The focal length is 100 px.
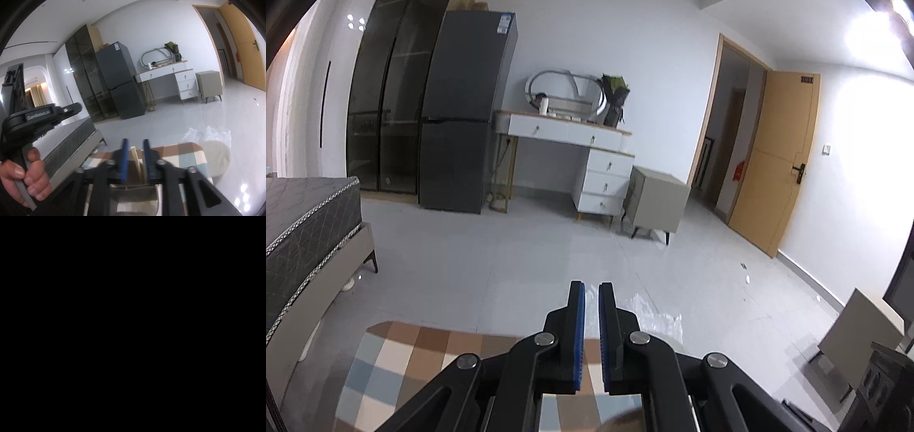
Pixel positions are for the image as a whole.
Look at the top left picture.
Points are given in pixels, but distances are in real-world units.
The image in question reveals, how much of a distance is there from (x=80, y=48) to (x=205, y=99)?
8.895 feet

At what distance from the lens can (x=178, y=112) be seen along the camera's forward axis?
1483 millimetres

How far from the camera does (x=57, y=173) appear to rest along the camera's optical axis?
1.876 feet

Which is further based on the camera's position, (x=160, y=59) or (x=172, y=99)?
(x=172, y=99)

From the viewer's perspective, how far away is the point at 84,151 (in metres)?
0.926

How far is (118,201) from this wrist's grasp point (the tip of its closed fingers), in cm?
15.5

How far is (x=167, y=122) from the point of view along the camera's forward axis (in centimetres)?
131.6

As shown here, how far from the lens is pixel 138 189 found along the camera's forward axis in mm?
140

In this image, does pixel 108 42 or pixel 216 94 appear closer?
pixel 216 94

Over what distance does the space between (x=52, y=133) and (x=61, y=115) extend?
5.623ft

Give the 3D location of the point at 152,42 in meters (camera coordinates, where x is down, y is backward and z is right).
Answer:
(-1.463, -1.667, 0.345)

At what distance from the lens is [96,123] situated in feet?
7.510

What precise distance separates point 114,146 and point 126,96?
919mm

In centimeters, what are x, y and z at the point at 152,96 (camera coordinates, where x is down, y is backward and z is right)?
(-39.0, -211.5, 35.0)

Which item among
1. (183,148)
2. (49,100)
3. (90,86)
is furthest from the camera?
(49,100)

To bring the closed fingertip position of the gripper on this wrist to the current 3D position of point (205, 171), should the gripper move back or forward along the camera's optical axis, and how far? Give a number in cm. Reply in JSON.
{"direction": "forward", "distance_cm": 10.0}

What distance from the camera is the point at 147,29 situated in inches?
61.14

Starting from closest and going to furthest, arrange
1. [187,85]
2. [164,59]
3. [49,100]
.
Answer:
[187,85], [164,59], [49,100]

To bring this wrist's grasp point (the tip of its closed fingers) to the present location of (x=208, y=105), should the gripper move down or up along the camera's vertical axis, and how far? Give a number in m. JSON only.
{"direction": "up", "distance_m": 0.192}

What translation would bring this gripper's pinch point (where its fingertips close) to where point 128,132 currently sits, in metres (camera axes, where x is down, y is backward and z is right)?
(0.205, -1.318, -0.095)

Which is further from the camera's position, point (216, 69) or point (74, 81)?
point (74, 81)

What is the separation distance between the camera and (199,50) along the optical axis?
1460 millimetres

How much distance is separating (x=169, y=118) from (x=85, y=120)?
44.09 inches

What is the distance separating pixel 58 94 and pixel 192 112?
3.052 m

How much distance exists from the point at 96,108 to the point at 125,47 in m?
1.439

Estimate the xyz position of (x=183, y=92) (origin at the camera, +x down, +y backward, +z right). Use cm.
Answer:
(-38.0, -156.7, 80.9)

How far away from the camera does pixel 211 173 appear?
1.069ft
